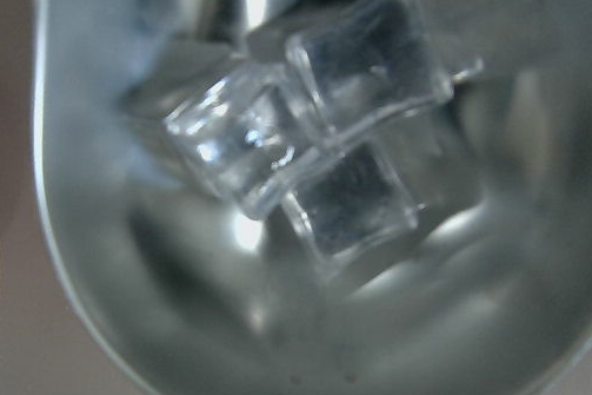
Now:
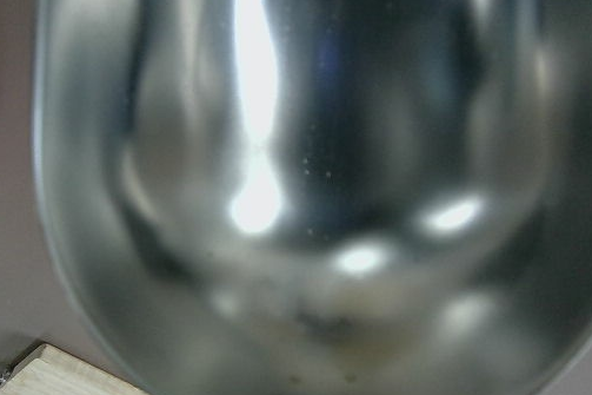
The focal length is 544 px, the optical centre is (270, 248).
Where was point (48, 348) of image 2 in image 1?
out of view
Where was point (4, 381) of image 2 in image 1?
out of view
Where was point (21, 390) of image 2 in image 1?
out of view
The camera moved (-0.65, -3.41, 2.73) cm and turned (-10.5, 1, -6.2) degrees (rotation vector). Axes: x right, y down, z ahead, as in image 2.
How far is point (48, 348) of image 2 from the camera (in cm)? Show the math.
In image 1: out of view, so can't triangulate
Depth by eye ≈ 46.5 cm
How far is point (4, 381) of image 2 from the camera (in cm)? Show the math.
In image 1: out of view, so can't triangulate
Depth by eye ≈ 50.1 cm
